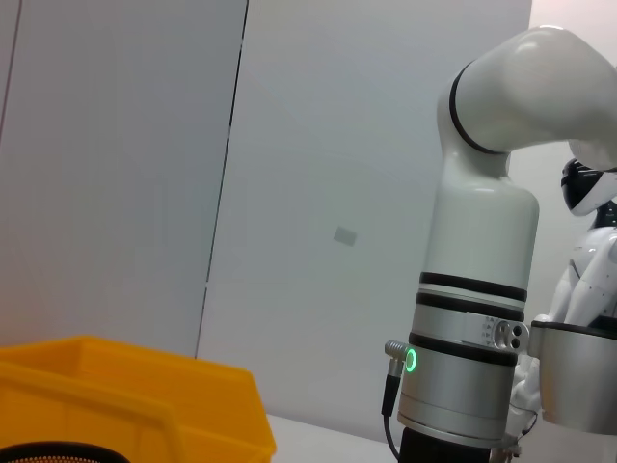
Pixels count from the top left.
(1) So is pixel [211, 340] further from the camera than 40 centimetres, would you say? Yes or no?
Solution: yes
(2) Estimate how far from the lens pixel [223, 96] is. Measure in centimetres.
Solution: 85.5
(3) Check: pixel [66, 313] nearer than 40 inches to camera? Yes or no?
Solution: yes
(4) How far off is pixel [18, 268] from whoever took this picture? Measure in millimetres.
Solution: 534
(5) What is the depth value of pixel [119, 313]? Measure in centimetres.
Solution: 68.5
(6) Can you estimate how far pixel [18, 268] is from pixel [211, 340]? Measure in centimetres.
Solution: 38.2
